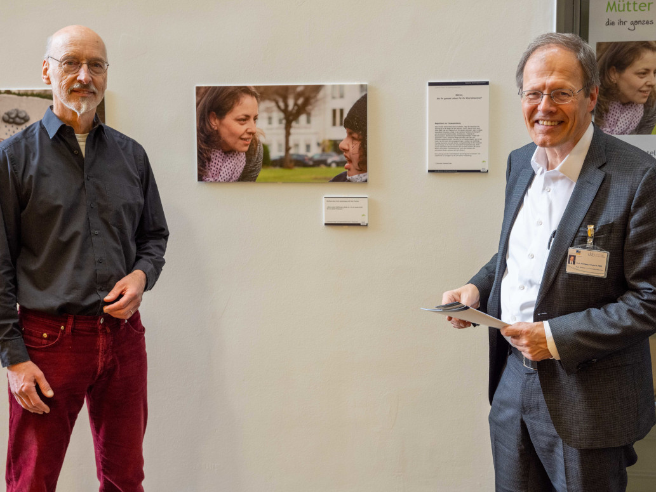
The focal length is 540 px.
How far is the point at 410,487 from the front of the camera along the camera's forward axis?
2195mm

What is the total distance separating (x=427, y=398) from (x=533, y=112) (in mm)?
1257

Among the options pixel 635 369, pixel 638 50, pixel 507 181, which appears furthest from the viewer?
pixel 638 50

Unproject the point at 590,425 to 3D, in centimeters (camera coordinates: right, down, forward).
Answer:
(63, 43, 128)

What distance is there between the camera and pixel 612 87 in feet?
6.60

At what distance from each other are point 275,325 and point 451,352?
2.36 feet

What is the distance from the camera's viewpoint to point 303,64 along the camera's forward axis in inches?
83.3

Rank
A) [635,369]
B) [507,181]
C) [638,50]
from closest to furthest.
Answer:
[635,369], [507,181], [638,50]

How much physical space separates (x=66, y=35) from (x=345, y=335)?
1.43 m

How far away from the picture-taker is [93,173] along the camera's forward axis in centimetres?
168

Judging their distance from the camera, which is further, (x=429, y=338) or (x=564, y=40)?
(x=429, y=338)

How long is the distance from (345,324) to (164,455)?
96 cm

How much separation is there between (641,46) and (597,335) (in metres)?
1.33

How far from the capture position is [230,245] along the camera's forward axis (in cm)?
221

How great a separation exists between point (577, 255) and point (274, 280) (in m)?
1.24

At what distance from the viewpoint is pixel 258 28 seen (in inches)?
83.7

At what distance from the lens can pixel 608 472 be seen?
131 cm

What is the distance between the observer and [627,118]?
2.02m

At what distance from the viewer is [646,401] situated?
52.3 inches

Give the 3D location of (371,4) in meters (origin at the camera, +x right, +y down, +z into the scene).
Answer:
(0.17, -0.93, 2.07)

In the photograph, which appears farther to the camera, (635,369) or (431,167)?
(431,167)

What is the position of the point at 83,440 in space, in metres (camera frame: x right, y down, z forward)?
(-1.03, 0.83, 2.28)
